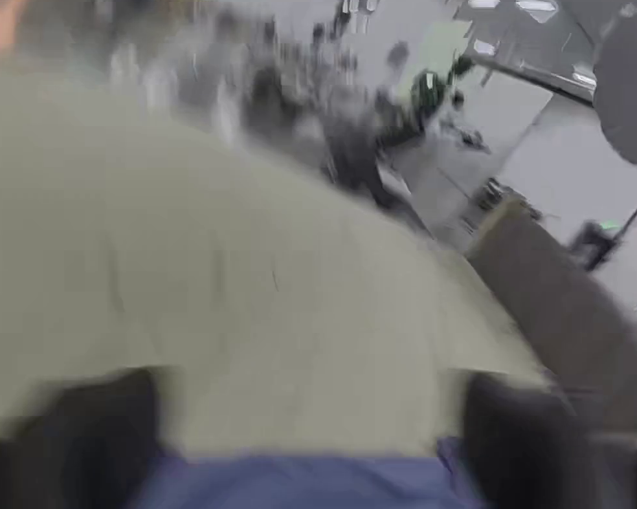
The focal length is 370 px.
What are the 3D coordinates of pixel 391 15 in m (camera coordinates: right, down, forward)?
(1.307, -4.113, 5.367)

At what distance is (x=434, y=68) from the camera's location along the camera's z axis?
2607 millimetres

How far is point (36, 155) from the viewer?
0.41 metres

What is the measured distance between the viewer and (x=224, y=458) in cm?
32.0

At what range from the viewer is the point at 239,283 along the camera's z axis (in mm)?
537

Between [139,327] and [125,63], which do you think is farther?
[125,63]

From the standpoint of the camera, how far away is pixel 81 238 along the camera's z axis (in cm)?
38.6

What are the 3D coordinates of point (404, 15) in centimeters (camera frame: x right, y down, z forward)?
(153.2, -412.9, 536.4)

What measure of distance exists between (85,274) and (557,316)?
54.50 inches

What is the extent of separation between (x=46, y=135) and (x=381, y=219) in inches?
42.44

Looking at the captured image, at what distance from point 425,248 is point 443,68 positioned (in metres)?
2.02

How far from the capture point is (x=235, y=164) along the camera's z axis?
33.37 inches

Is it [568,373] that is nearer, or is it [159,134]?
[159,134]

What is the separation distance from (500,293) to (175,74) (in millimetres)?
2681

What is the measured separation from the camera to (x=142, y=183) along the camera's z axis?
0.55 m

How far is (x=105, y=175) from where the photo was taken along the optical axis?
497mm

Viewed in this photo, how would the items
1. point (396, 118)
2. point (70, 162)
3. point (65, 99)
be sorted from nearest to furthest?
1. point (70, 162)
2. point (65, 99)
3. point (396, 118)

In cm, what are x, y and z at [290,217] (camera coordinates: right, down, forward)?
(-6.2, -8.3, 82.4)

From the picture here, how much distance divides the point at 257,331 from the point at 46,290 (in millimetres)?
272

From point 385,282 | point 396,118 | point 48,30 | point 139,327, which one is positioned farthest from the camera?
point 396,118

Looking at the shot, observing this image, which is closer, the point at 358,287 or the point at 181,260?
the point at 181,260

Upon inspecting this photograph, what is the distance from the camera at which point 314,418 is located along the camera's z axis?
0.44 meters

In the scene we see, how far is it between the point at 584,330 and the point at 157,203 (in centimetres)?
132.5
